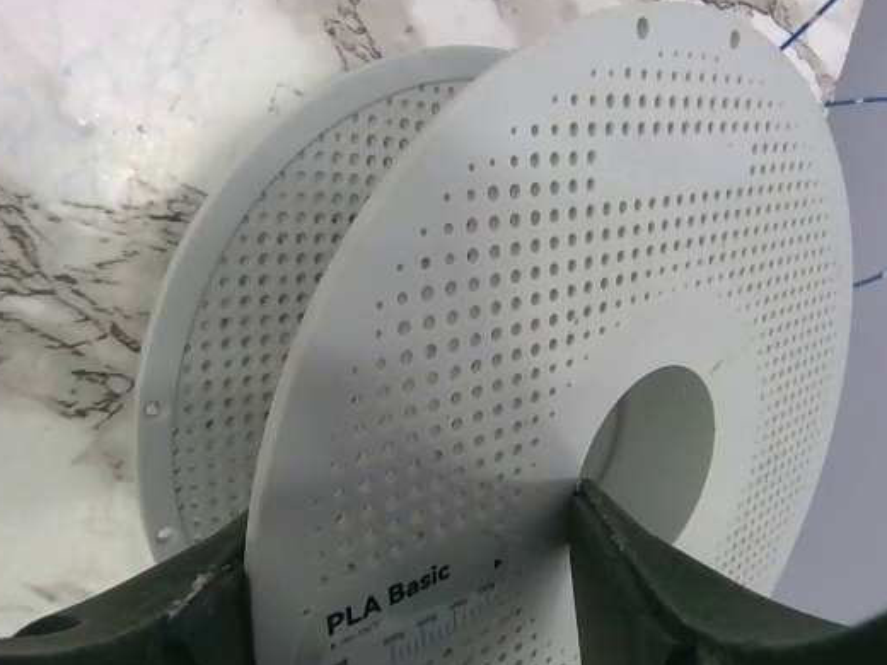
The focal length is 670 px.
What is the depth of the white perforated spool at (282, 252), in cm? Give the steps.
Real size ≈ 12.9 cm
Opposite edges: (141, 502), (392, 58)
Apparent size = √((392 - 141)² + (502 - 58)²) = 510 px
Distance = focal length × real size / apparent size = 670 × 12.9 / 510 = 16.9 cm
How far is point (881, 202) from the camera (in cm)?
30.1
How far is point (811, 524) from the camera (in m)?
0.312
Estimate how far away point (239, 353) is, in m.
0.169
